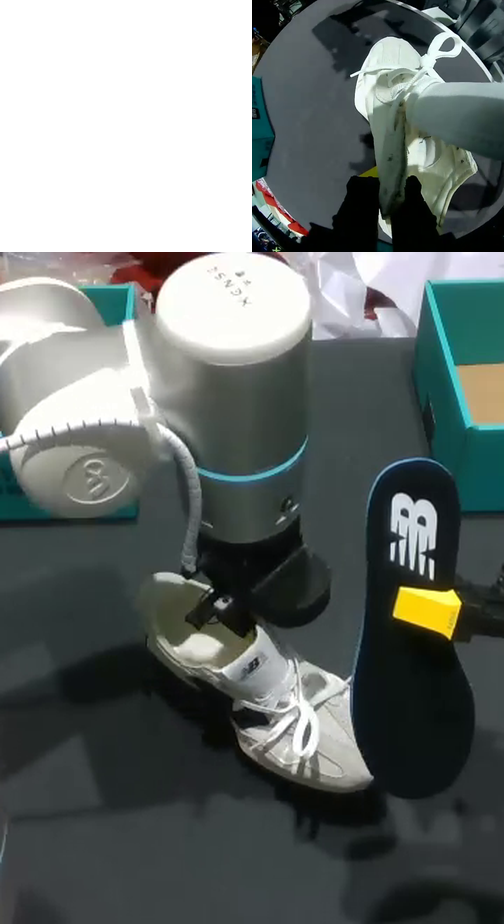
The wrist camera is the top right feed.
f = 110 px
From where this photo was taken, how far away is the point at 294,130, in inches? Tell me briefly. In camera coordinates, the point at 294,130 has a depth of 9.5 in.
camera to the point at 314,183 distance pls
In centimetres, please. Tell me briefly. The distance between the lens and the point at 314,183 is 24.1 cm.
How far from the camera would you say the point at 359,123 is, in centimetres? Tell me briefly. Along the camera's viewing axis, the point at 359,123 is 22.2 cm out.
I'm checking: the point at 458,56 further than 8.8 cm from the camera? yes
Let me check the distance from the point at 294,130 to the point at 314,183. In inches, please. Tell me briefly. The real-world distance between the point at 294,130 and the point at 314,183 is approximately 6.0 in.
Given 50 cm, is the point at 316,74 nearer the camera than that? yes
